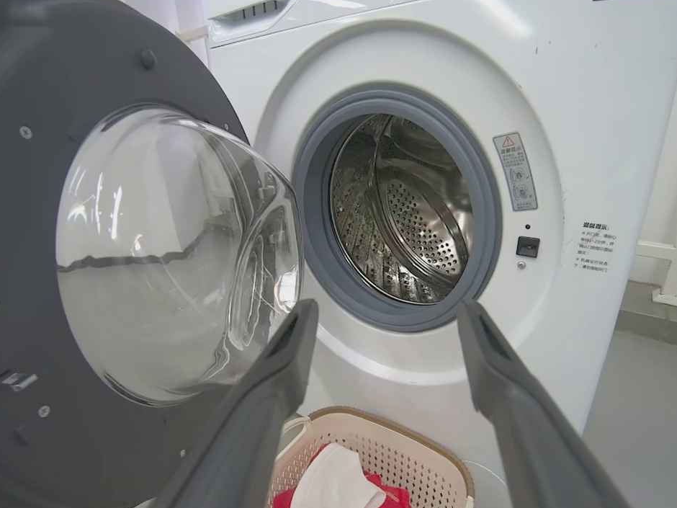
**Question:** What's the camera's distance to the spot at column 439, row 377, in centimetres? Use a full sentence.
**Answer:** By my estimate, the spot at column 439, row 377 is 50.1cm from the camera.

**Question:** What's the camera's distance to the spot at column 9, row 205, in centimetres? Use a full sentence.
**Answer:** By my estimate, the spot at column 9, row 205 is 23.0cm from the camera.

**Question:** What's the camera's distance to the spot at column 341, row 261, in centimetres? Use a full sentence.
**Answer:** By my estimate, the spot at column 341, row 261 is 66.2cm from the camera.

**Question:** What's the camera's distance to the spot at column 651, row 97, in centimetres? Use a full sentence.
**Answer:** By my estimate, the spot at column 651, row 97 is 27.0cm from the camera.

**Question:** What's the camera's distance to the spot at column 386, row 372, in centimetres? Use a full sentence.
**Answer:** By my estimate, the spot at column 386, row 372 is 56.7cm from the camera.

